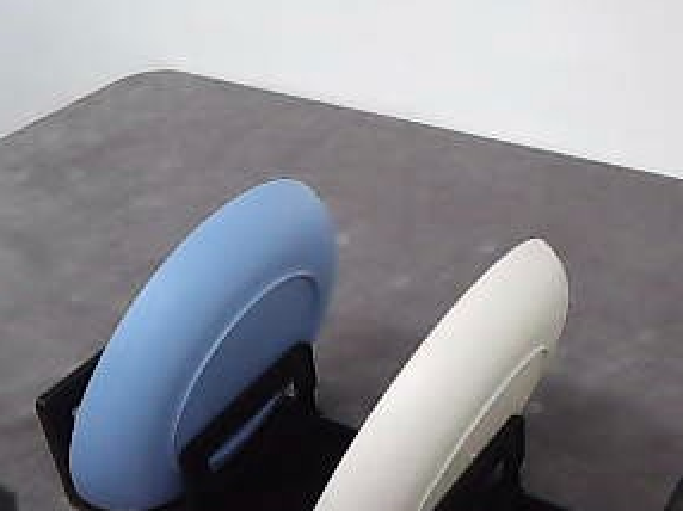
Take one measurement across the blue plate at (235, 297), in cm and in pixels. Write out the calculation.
Physical size ≈ 18.4 cm
Edge pixels: (76, 488), (321, 204)
Apparent size = √((321 − 76)² + (488 − 204)²) = 375 px
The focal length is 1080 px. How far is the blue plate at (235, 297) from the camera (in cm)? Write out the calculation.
Distance from the camera = focal length × physical size / apparent size = 1080 × 18.4 / 375 = 53.0 cm
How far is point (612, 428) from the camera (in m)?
0.629
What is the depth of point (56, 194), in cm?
95.7
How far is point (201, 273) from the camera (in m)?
0.492
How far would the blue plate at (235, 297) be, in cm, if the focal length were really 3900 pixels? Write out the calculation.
Distance from the camera = focal length × physical size / apparent size = 3900 × 18.4 / 375 = 191.4 cm
